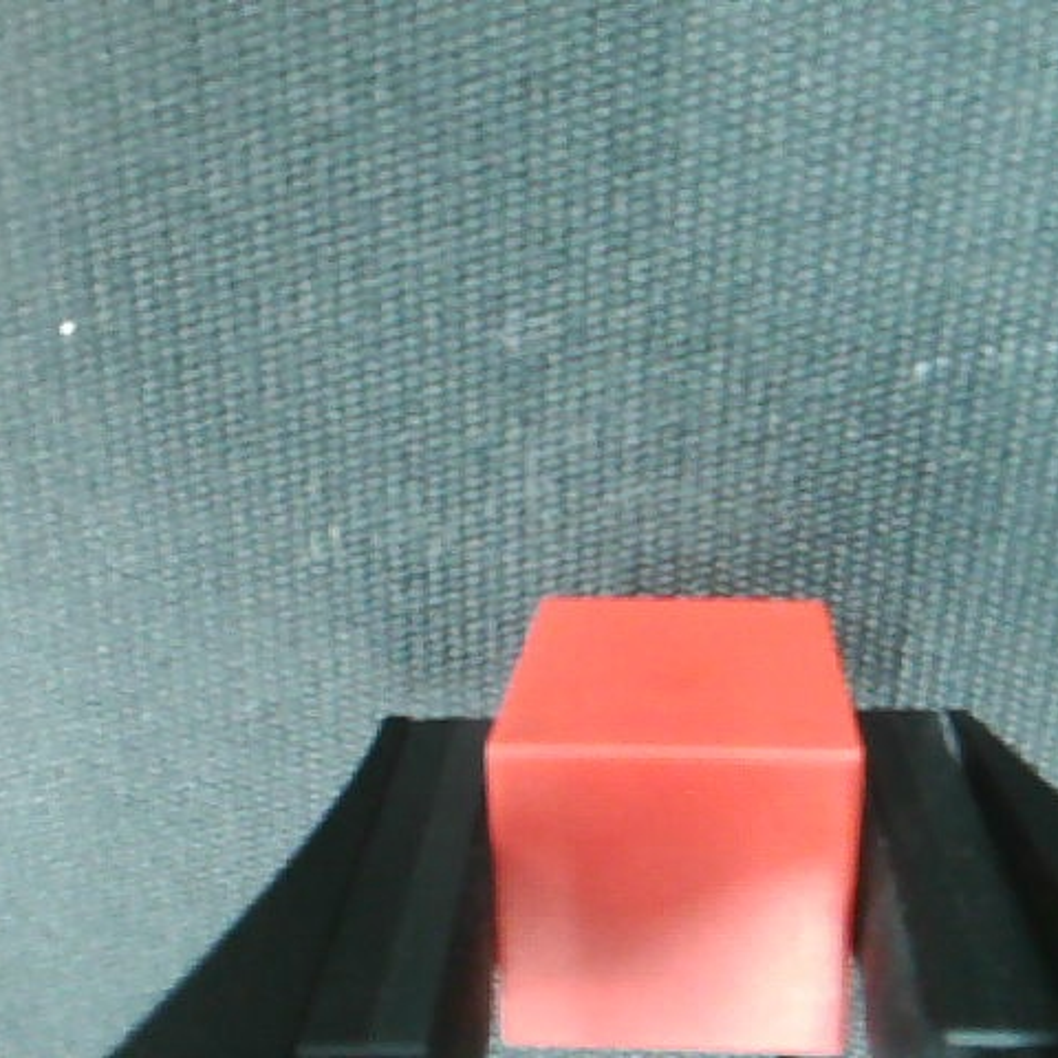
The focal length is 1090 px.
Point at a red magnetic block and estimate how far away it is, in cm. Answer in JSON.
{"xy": [675, 750], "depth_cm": 9.3}
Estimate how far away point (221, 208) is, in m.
0.121
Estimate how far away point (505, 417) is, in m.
0.127
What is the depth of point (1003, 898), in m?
0.084
